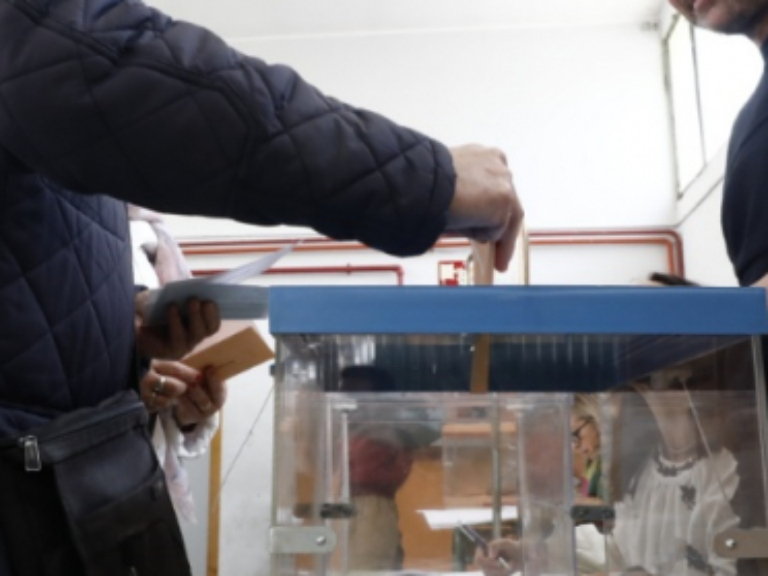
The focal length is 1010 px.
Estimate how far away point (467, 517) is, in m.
0.897
